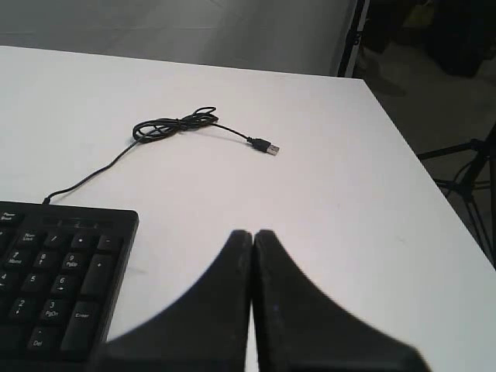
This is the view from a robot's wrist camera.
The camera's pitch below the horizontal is 40°.
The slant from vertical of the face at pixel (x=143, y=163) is 90°.
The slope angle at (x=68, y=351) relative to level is 15°.
